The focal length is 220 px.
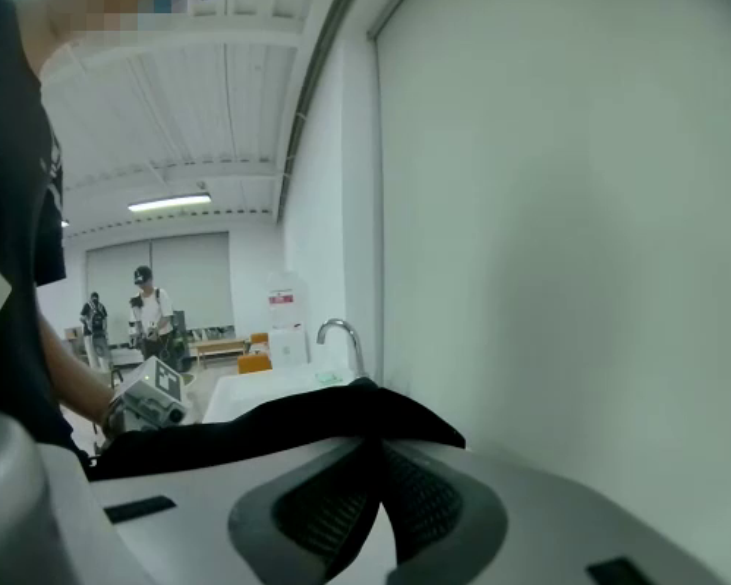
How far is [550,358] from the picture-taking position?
0.304 meters

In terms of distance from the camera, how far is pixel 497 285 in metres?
0.414

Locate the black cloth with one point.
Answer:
[261,422]

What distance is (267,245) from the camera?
4027 millimetres

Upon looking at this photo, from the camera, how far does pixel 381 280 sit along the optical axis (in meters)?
0.853

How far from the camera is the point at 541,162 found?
1.013 feet

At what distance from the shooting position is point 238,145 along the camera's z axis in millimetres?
2134

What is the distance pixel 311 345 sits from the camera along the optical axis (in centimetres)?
154.9

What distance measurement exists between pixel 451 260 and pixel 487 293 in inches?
5.32

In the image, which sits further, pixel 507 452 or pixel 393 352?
pixel 393 352

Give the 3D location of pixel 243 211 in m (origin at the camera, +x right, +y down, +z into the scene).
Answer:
(-2.343, -1.596, 3.950)

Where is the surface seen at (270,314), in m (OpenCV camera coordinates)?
(-0.740, 0.160, 1.639)

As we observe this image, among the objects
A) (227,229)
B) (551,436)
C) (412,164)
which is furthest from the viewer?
(227,229)

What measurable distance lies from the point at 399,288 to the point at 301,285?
1.091 meters

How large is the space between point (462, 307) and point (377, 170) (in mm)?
652

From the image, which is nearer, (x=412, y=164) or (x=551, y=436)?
(x=551, y=436)

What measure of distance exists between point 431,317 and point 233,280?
419.3 cm

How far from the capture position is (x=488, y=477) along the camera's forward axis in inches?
2.06
